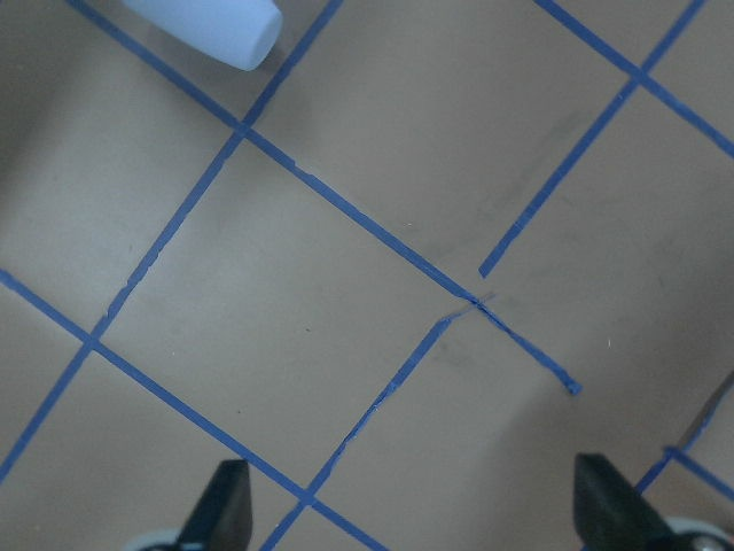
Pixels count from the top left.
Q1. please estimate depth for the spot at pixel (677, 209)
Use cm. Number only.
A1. 46.1

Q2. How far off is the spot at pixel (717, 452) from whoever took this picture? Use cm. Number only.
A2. 48.3

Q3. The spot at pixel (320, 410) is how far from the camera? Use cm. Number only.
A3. 48.9

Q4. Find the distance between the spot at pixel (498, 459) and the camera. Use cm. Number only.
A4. 49.0

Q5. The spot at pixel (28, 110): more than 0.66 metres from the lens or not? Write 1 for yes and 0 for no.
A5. 0

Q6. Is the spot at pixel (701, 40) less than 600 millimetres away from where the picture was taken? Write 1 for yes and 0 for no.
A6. 1

